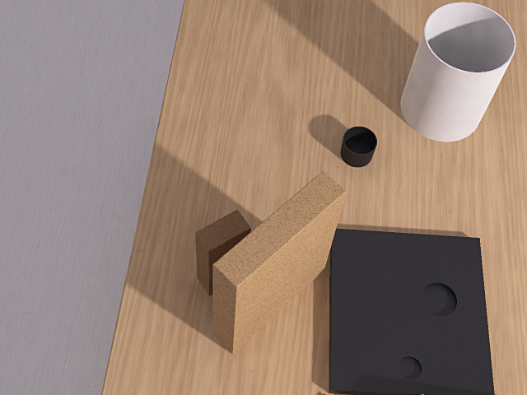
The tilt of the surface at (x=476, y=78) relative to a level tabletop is 90°.
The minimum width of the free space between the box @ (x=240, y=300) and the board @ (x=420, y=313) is 6 mm.
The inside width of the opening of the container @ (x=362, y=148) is 39 mm.
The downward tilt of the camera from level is 60°.
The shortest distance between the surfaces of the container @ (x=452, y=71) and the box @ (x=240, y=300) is 225 mm.
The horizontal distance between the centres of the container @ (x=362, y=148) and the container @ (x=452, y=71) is 135 mm.
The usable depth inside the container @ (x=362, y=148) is 26 mm.
